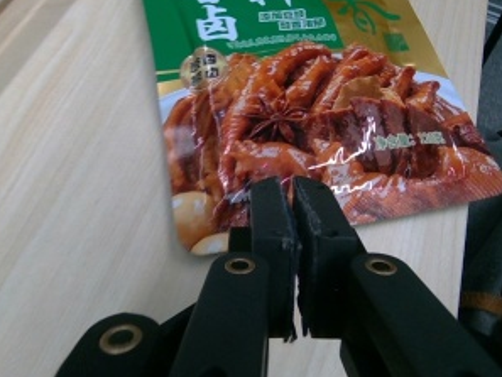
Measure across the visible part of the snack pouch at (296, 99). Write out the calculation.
Actual size ≈ 15.7 cm
Endpoints: (163, 119), (446, 78)
Size in pixels = √((446 - 163)² + (119 - 78)²) = 286 px
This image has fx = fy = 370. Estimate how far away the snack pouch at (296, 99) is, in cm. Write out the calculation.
Depth = focal length × actual size / size in pixels = 370 × 15.7 / 286 = 20.3 cm
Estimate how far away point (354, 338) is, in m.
0.073
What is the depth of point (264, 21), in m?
0.202
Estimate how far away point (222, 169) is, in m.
0.168
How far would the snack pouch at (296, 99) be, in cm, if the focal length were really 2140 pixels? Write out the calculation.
Depth = focal length × actual size / size in pixels = 2140 × 15.7 / 286 = 117.5 cm
